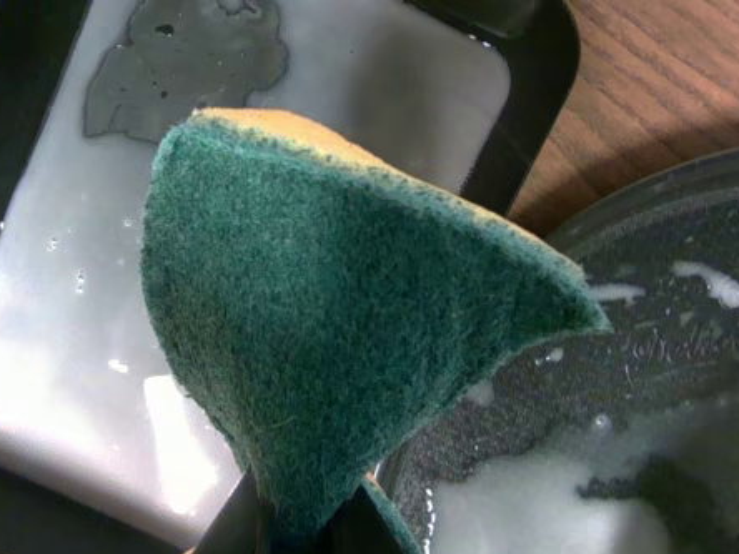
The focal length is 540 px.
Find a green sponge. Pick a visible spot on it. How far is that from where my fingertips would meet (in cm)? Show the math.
Where the fingertips would meet: pixel (291, 490), depth ≈ 9.5 cm
Green sponge: pixel (348, 291), depth ≈ 7.0 cm
Ahead = object depth - fingertip depth = 7.0 - 9.5 = -2.5 cm
Right of the fingertips ≈ 0.8 cm
Down from the fingertips ≈ -3.5 cm
Straight-line distance = √(ahead² + right² + down²) = √((-2.5)² + 0.8² + (-3.5)²) = 4.4 cm
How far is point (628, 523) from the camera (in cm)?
24.2
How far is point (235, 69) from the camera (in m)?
0.216
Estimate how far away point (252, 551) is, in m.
0.064
